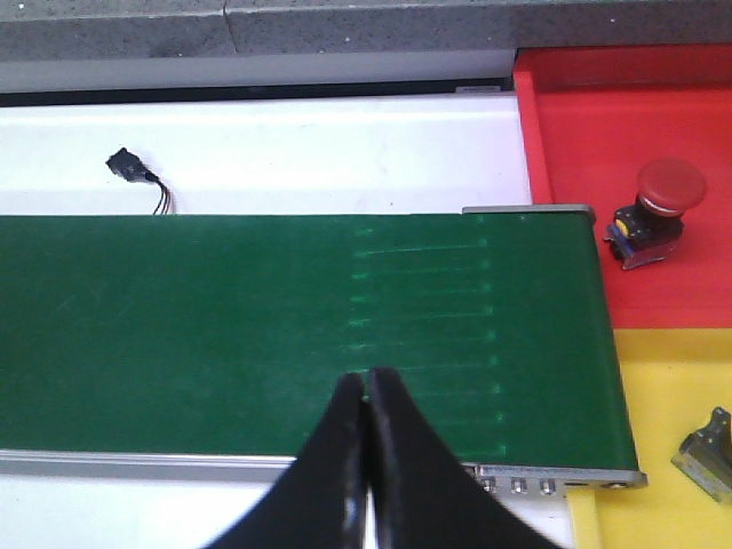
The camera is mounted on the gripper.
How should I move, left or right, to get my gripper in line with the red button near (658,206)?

right

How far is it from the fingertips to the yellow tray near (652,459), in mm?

269 mm

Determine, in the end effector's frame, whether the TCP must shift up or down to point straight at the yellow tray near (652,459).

down

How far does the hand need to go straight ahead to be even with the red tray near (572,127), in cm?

35.8 cm

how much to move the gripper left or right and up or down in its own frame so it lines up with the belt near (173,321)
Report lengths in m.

left: 0.109 m, down: 0.073 m

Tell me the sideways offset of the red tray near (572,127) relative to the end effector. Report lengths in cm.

right: 16.7 cm

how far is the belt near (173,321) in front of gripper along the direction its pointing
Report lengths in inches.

7.5 in

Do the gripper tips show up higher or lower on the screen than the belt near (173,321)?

lower

